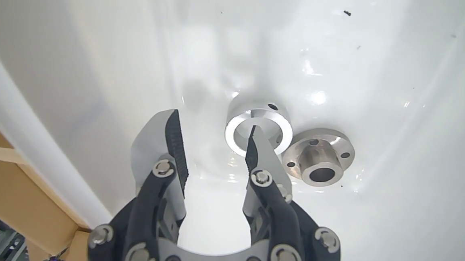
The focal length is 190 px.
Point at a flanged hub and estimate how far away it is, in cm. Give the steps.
Pixel: (320, 161)
Edge pixels: (303, 181), (335, 130)
Size in the image = sqrt((335 - 303)^2 + (181 - 130)^2) = 60 px
Physical size ≈ 4.7 cm
Depth = focal length * physical size / size in the image = 190 * 4.7 / 60 = 14.9 cm
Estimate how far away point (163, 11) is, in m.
0.114
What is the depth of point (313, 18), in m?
0.104
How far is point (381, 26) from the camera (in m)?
0.101
